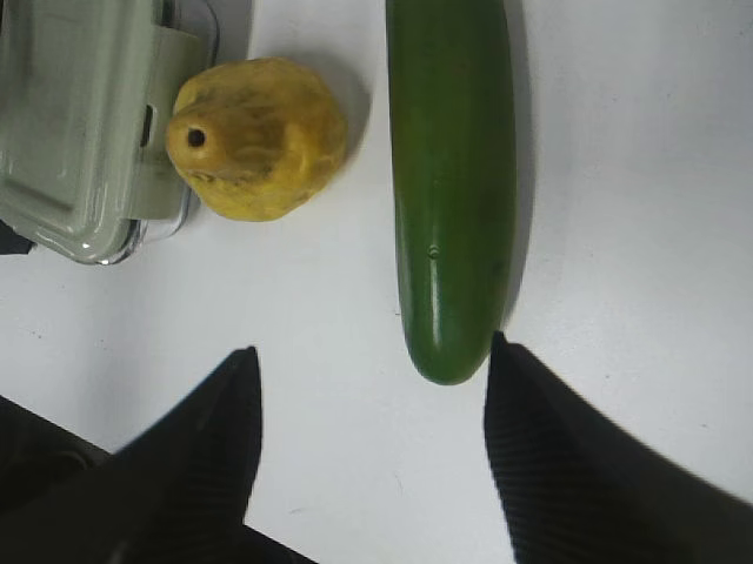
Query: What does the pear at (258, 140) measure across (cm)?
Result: 7.1
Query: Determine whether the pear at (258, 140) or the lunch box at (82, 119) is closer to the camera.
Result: pear
